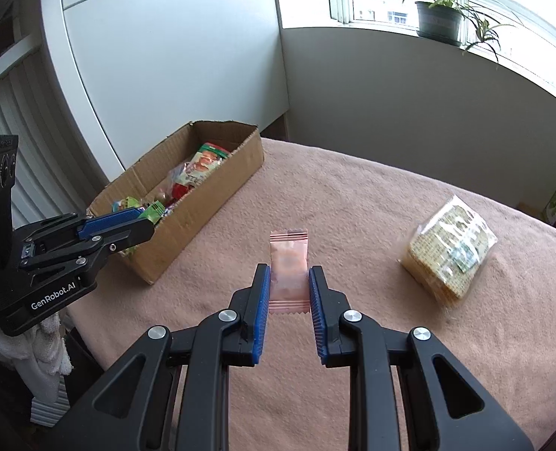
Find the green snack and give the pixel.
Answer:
[152, 210]

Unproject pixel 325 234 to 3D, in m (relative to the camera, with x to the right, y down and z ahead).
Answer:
(0.052, 0.010, 0.253)

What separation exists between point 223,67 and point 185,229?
438mm

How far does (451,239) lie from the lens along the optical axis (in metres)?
0.178

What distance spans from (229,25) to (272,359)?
0.654 m

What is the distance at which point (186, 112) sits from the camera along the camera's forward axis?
43.0 cm

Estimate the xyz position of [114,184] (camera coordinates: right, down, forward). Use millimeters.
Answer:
(-255, -60, 291)

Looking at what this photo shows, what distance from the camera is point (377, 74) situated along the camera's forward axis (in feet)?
1.717

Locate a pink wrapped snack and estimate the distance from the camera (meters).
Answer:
(289, 272), 0.122 meters

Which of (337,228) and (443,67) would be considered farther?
(443,67)

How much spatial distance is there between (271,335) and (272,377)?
0.039 meters

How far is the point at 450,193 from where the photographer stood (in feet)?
0.850

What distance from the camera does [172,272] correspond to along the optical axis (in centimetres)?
24.5

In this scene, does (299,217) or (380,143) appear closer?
(299,217)

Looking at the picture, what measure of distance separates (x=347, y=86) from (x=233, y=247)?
632 mm

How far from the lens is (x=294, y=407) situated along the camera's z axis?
145 millimetres

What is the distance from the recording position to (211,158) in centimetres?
30.9

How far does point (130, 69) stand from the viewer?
10.78 inches
